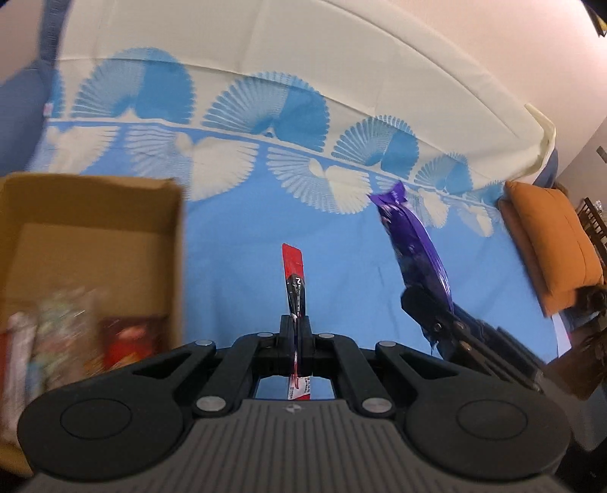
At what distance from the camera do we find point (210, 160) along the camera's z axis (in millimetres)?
521

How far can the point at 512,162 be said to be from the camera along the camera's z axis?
0.82 m

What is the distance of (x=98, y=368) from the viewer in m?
0.24

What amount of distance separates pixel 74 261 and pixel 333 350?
0.39 meters

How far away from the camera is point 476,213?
85.0cm

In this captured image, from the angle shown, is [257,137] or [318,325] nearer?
[318,325]

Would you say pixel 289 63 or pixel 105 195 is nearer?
pixel 105 195

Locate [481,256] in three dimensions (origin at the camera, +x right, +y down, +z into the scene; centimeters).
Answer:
(56.5, 1.0, 72.7)

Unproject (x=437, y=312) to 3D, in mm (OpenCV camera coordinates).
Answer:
(102, 43, 183)

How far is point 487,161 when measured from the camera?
2.582 feet

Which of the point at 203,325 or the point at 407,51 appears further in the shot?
the point at 407,51

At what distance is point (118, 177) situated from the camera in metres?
0.30

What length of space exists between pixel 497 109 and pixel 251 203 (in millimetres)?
815

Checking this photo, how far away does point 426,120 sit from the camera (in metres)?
0.64

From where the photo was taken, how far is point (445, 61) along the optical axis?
1.703ft

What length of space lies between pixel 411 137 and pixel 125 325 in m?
0.75

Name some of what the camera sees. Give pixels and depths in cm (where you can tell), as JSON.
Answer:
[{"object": "purple bar", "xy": [414, 243]}, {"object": "cardboard box", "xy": [114, 197], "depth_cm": 31.0}, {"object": "orange cushion", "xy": [550, 243]}]

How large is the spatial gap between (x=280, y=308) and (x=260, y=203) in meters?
0.21
